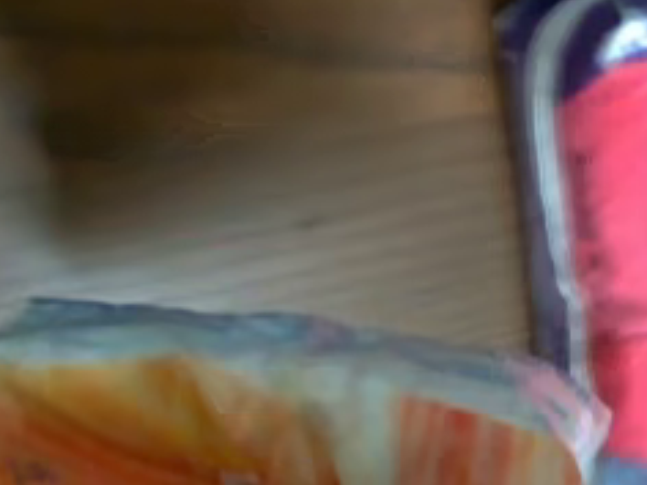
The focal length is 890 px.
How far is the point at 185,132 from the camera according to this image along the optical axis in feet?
0.554

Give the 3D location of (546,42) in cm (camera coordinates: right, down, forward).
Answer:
(3.8, -3.4, 14.7)

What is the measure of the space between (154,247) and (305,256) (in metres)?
0.030

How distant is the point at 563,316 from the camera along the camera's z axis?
0.170 meters

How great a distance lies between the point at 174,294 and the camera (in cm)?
17.7

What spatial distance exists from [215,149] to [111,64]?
2.4 centimetres

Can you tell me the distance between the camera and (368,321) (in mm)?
190

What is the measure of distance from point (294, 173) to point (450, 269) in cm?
4.1

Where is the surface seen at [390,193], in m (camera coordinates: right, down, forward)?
(0.014, -0.010, 0.183)

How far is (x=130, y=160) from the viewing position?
6.60 inches

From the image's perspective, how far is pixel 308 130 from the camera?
0.175 meters

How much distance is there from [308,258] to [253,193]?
0.018m

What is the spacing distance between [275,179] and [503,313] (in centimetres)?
6.2

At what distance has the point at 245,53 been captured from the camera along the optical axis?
0.550 feet

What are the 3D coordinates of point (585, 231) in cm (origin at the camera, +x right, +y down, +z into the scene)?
(4.4, -0.2, 14.7)

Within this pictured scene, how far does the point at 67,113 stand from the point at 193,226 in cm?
3.1

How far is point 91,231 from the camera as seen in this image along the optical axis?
0.169 m

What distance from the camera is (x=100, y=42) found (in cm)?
16.0
